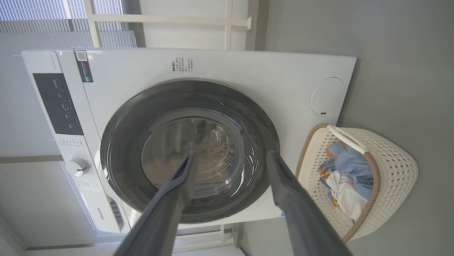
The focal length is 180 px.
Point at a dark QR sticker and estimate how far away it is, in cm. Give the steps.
Pixel: (83, 65)
Edges: (79, 50), (88, 82)
Span in the image = sqrt((88 - 79)^2 + (82 - 50)^2) = 33 px
Physical span: about 6.5 cm
Depth = focal length * physical span / span in the image = 180 * 6.5 / 33 = 35.5 cm
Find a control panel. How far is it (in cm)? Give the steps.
Pixel: (56, 103)
Edges: (47, 73), (68, 134)
Span in the image = sqrt((68 - 47)^2 + (134 - 73)^2) = 65 px
Physical span: about 14.2 cm
Depth = focal length * physical span / span in the image = 180 * 14.2 / 65 = 39.3 cm
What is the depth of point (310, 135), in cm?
47.5
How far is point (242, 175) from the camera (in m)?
0.53
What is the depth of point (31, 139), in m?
1.10
